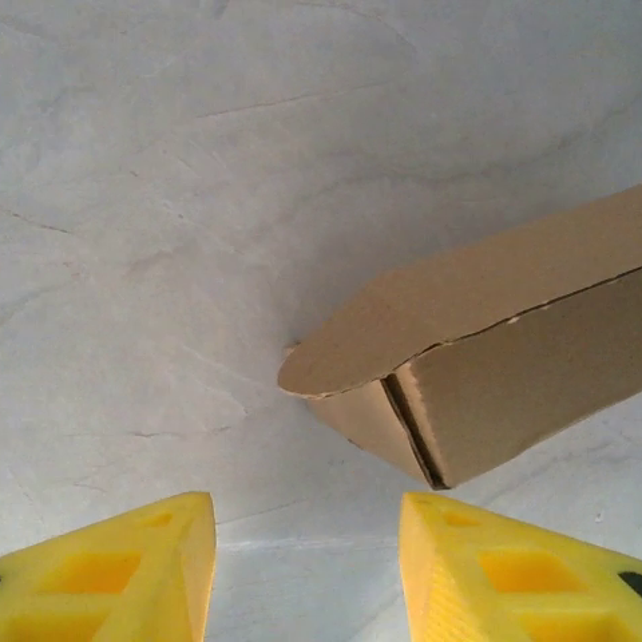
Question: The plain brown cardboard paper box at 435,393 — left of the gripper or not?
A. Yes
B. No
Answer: B.

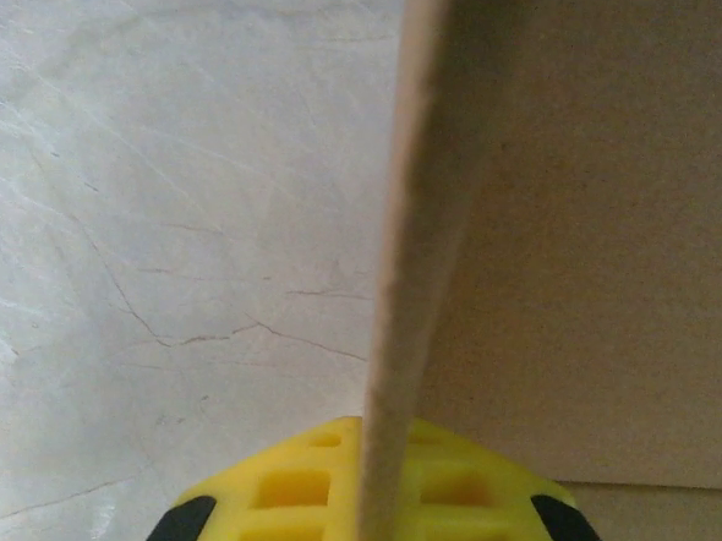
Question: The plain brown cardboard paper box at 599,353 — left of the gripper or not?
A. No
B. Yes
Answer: A.

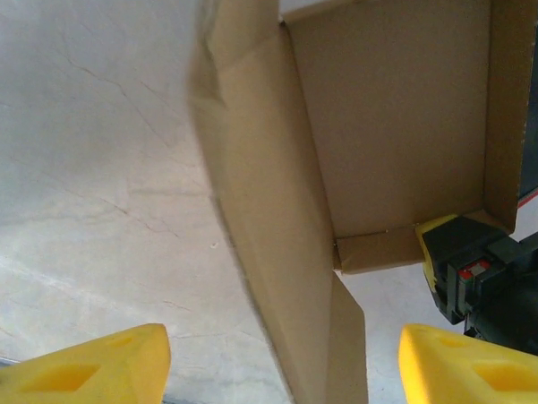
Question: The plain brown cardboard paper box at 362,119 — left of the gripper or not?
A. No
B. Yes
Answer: A.

